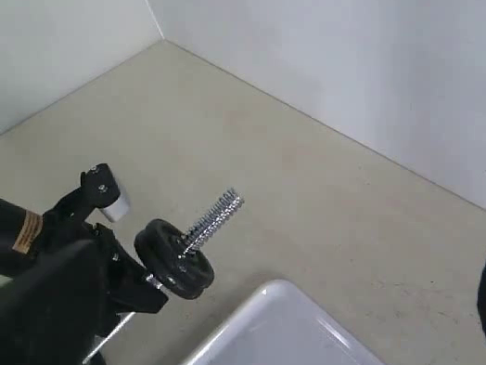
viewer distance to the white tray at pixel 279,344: 0.492 m
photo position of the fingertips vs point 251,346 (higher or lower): higher
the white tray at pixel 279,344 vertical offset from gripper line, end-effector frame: down 0.294 m
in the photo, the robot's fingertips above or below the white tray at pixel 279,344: above
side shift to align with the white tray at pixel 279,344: left 0.013 m
